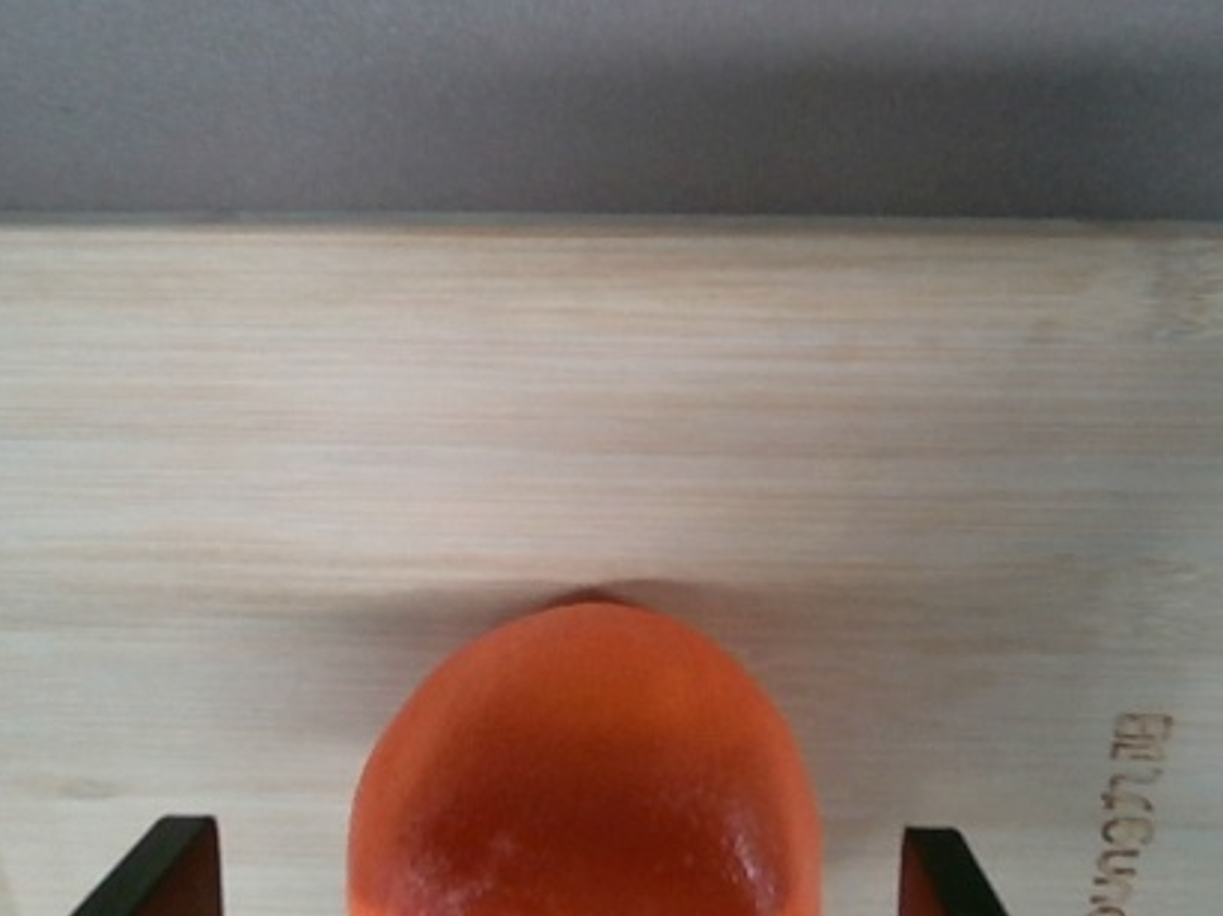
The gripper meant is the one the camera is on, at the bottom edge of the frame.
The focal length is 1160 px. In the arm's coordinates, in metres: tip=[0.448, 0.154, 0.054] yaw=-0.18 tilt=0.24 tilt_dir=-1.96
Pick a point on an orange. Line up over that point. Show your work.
Orange: at (581, 843)
Spot straight below the gripper: (561, 888)
Error right in the picture: about 0.003 m
Error up in the picture: about 0.011 m
Picture right, in the arm's axes = (cos(yaw), sin(yaw)) = (cos(-0.18), sin(-0.18)) = (0.984, -0.179)
Picture up, in the arm's axes = (-sin(yaw), cos(yaw)) = (0.179, 0.984)
Move = error right * picture right + error up * picture up = 0.003 * (0.984, -0.179) + 0.011 * (0.179, 0.984) = (0.005, 0.010) m
Target = tip + move = (0.448, 0.154) + (0.005, 0.010) = (0.453, 0.164) m
Length of the move = sqrt(0.005^2 + 0.010^2) = 0.011 m
Lined up before the move (within 0.02 m)? 0.011 < 0.02, so yes
